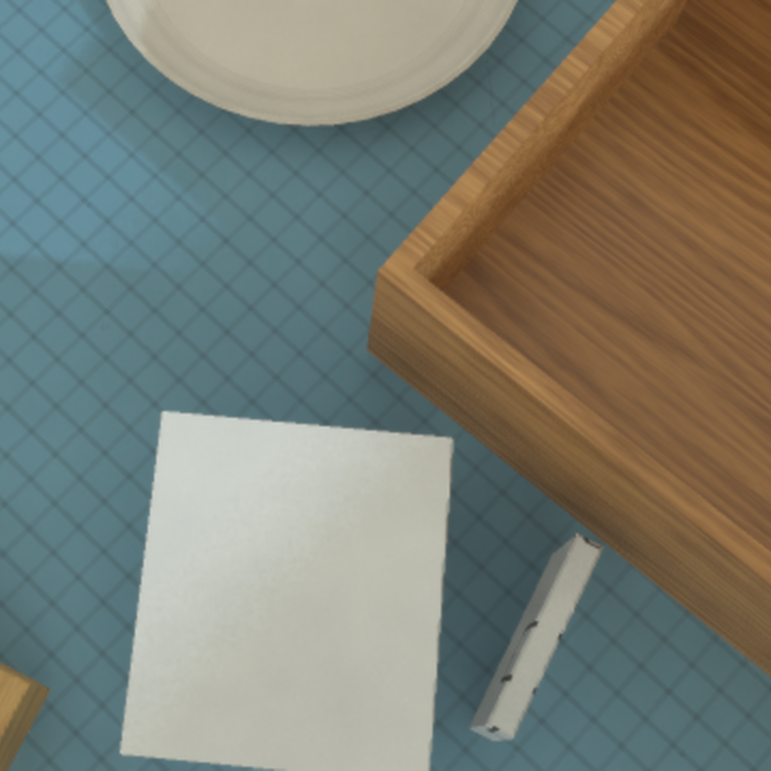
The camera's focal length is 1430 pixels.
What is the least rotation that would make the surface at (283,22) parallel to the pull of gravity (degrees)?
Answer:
90°
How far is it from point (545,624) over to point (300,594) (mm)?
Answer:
66 mm
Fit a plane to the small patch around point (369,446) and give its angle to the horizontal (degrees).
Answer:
0°
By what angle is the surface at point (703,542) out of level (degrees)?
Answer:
89°
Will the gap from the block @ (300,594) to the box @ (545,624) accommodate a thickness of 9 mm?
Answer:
yes
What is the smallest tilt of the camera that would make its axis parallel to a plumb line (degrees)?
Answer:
15°
